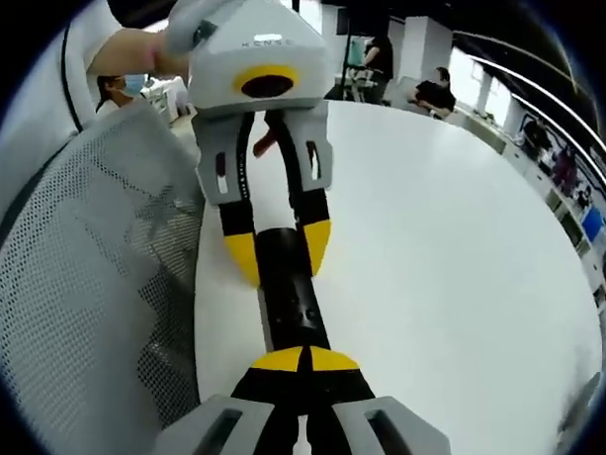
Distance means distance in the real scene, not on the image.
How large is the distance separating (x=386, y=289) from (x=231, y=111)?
0.181 m

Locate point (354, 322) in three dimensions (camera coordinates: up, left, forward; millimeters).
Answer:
(-73, -40, 146)

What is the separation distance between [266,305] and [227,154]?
11.2cm

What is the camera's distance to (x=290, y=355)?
90 millimetres

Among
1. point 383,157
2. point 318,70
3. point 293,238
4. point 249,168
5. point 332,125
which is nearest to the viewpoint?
point 318,70

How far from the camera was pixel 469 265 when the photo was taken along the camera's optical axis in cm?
18.5

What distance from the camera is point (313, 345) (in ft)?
0.404

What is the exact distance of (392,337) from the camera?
13.6 cm

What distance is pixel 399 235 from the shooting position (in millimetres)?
211

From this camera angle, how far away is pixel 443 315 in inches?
5.77

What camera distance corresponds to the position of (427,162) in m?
0.354

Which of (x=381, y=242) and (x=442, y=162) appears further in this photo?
(x=442, y=162)

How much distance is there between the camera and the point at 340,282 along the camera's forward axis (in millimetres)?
170

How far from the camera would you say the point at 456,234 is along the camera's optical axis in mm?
218

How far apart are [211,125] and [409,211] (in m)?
0.236

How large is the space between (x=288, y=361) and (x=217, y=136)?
14.0 centimetres

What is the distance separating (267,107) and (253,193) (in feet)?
0.468

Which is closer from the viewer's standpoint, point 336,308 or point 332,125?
point 336,308

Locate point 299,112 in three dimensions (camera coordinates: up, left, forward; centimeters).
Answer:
(7.9, 0.3, 12.7)

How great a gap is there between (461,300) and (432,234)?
0.285ft

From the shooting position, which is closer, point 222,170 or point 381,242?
point 222,170

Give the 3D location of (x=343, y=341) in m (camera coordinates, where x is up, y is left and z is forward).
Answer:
(-0.084, -0.030, 0.135)

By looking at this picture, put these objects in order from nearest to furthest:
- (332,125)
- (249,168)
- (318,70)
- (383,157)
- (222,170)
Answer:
(318,70) < (222,170) < (249,168) < (383,157) < (332,125)
